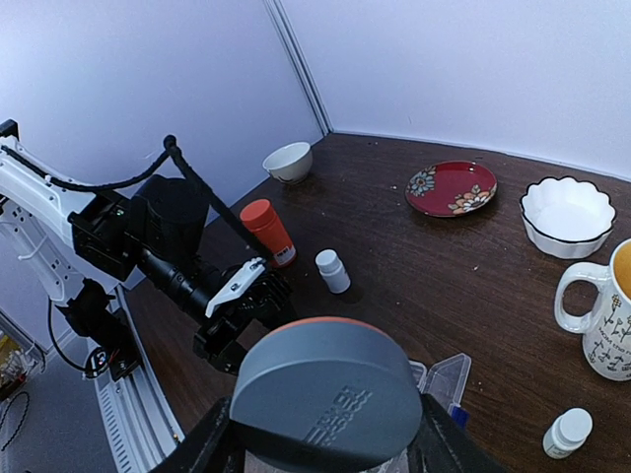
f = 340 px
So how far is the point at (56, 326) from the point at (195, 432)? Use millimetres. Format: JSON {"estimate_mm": 825}
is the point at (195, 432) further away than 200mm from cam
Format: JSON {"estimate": false}
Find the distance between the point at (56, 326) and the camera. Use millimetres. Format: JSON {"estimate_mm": 607}
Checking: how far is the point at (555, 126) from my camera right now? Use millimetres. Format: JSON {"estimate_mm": 475}
